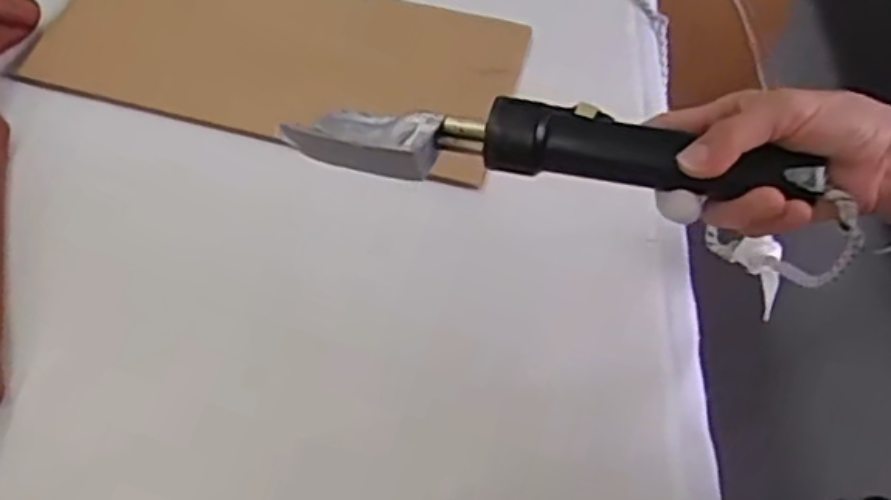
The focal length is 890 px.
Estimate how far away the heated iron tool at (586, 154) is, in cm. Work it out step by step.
Opposite edges: (279, 126), (827, 165)
Physical size parallel to the image plane ~ 28.3 cm
Size in the image = sqrt((827 - 279)**2 + (165 - 126)**2) = 549 px
Depth = focal length * physical size / size in the image = 890 * 28.3 / 549 = 45.9 cm
